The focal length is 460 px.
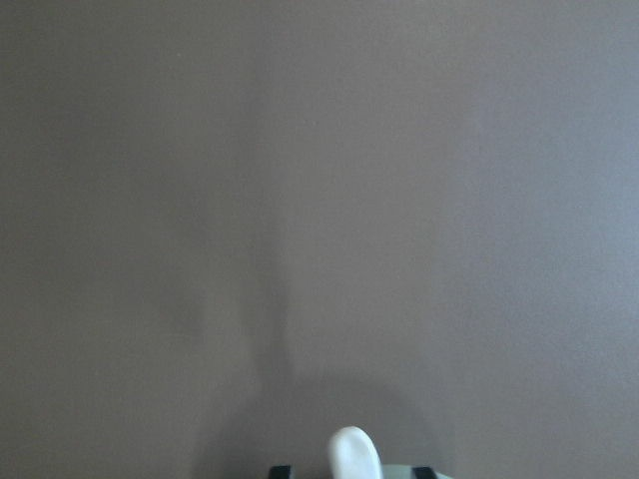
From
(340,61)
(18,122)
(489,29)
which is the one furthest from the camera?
(489,29)

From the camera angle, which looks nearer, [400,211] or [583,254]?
[400,211]

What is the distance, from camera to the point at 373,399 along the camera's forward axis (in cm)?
24.0

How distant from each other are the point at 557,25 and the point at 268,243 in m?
0.202

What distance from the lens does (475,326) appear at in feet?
0.832

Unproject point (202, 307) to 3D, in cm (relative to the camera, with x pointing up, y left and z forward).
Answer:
(-3.1, 5.5, 21.6)

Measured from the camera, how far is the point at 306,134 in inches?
8.84

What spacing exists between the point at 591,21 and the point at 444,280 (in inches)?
6.77

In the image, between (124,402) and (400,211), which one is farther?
(400,211)

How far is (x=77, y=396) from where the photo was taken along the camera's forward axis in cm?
20.4

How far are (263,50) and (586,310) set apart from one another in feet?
0.758

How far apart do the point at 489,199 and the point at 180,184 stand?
16.1 centimetres

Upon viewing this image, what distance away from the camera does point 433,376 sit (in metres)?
0.248

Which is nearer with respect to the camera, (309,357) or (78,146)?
(78,146)

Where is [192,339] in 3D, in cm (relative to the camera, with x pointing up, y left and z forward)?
(-4.5, 5.9, 21.5)

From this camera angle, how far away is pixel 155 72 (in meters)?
0.206

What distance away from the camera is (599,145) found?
0.882 feet

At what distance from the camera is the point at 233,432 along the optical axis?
0.730 ft

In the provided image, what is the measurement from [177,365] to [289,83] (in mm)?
142

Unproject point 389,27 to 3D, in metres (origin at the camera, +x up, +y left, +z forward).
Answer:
(0.108, -0.035, 0.233)

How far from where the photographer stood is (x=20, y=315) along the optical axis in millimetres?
197

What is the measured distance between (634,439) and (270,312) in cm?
24.4

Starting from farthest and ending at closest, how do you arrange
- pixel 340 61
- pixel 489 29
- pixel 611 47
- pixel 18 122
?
1. pixel 611 47
2. pixel 489 29
3. pixel 340 61
4. pixel 18 122
